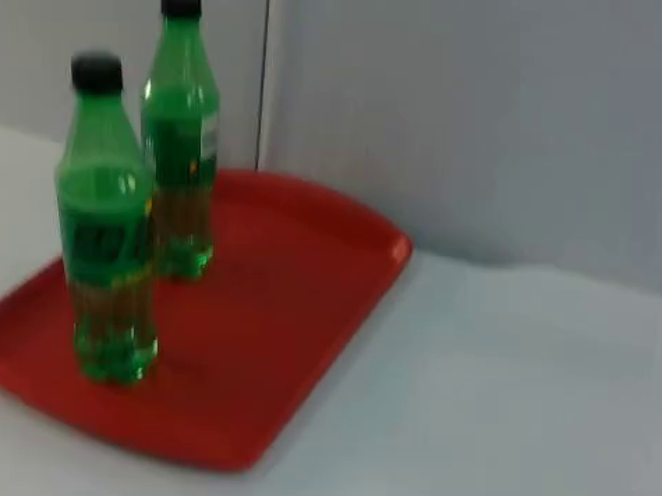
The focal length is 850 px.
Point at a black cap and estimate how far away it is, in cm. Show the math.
Position in the image: (95, 71)
Endpoints: (71, 73), (121, 73)
Apparent size = 121 - 71 = 50 px
Real size ~ 2.9 cm
Distance from the camera = focal length * real size / apparent size = 850 * 2.9 / 50 = 49.3 cm
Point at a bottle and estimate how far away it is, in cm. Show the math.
Position in the image: (105, 183)
Endpoints: (60, 219), (149, 216)
Apparent size = sqrt((149 - 60)**2 + (219 - 216)**2) = 89 px
Real size ~ 5.6 cm
Distance from the camera = focal length * real size / apparent size = 850 * 5.6 / 89 = 53.5 cm
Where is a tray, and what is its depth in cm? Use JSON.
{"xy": [305, 262], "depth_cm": 76.5}
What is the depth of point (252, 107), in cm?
81.0
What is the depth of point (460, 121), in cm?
73.5
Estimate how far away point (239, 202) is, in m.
0.837
